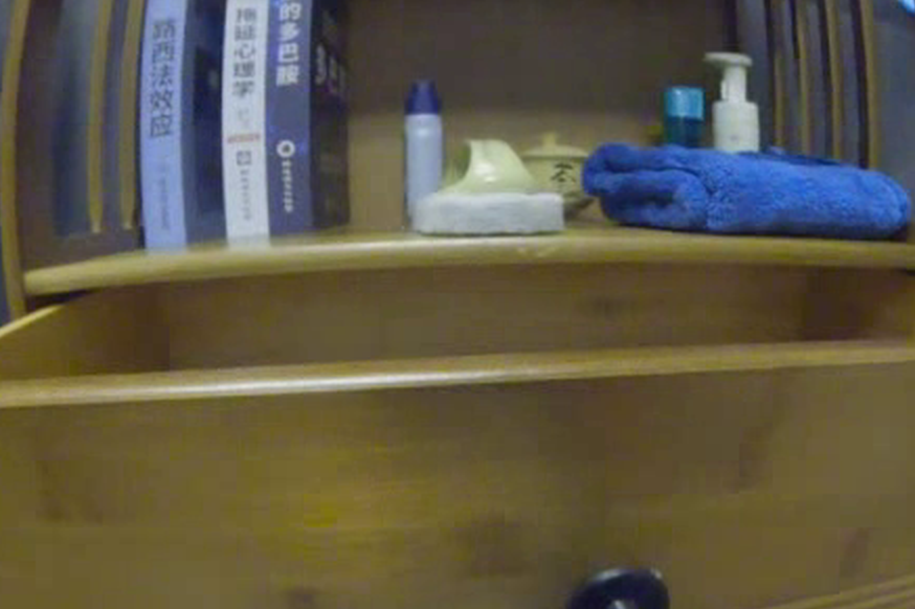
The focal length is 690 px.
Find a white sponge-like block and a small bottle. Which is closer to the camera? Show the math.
White sponge-like block: at (449, 212), depth: about 34.0 cm
Small bottle: at (421, 128), depth: about 52.6 cm
Depths: 34.0 < 52.6
Closer to the camera: white sponge-like block
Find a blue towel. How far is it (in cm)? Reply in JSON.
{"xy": [664, 185], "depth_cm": 38.2}
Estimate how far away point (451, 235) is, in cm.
34.3
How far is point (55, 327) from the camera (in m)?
0.271
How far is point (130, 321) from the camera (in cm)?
35.9
